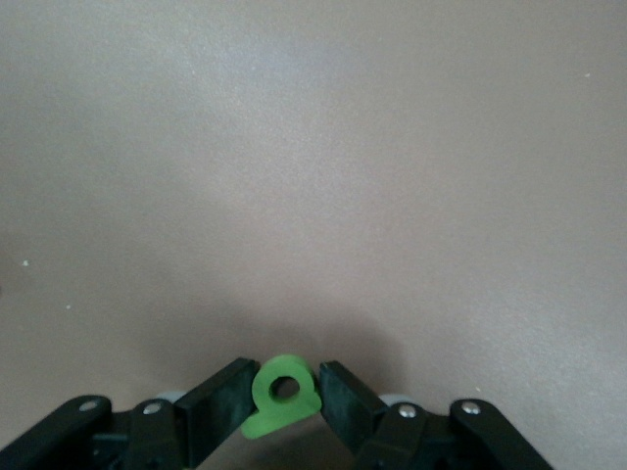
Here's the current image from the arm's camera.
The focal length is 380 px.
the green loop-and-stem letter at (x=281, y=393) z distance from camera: 148 millimeters.
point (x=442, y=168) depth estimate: 150 millimeters.
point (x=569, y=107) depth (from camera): 150 millimeters.
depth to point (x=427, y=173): 150 millimeters.
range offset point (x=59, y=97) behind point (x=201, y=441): 63 millimeters.
